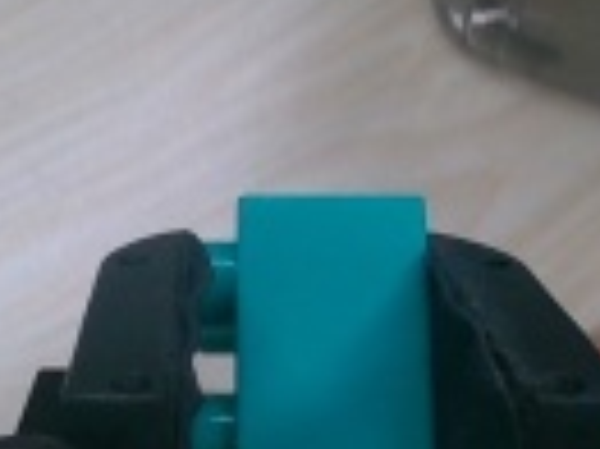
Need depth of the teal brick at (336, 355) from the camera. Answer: 0.100 m
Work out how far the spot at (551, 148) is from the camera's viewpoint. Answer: 0.247 m
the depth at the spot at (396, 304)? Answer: 0.105 m
